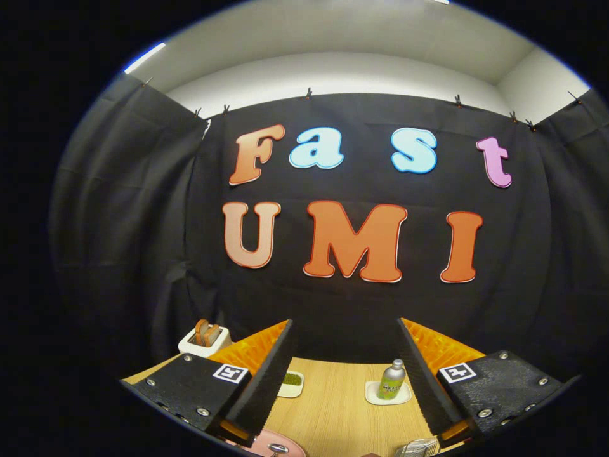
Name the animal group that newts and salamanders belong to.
Amphibians
Check: point (412,182) nearer than 30cm to camera? Answer yes or no.
No
I'm trying to figure out if point (299,143) or point (366,321) is closer to the camera. Which? Answer in a sentence.
The nearer to the camera, of point (299,143) and point (366,321), is point (366,321).
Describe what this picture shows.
A fisheye view past two gripper jaws shows a wooden table with a few small items, in front of a black curtain with colourful letters spelling "Fast UMI".
Depth order question: does point (294,167) come after the small bottle at (391,379) going away from the camera? Answer yes or no.
Yes
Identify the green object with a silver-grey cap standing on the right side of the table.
It is a small green bottle.
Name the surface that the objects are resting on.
A light wooden tabletop
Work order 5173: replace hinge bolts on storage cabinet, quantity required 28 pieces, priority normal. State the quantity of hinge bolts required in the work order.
28 pieces
